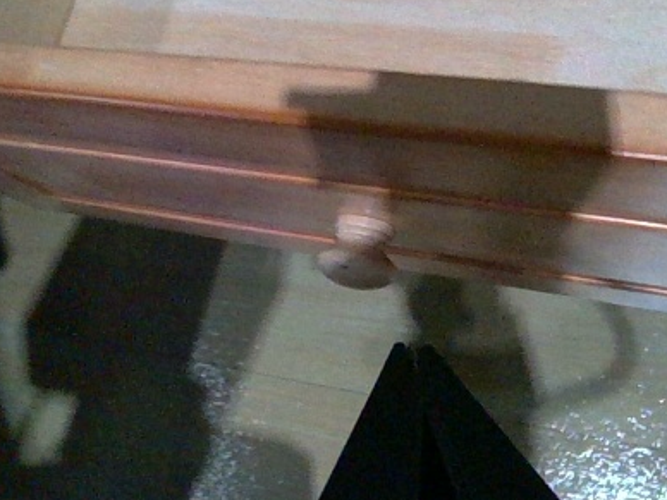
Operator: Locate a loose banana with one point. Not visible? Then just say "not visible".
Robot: not visible
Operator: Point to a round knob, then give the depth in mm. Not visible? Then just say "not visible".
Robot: (356, 248), 211 millimetres
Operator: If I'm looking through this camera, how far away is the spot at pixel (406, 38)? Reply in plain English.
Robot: About 266 millimetres from the camera.
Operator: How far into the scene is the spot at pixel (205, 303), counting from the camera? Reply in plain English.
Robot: Somewhere near 615 millimetres.
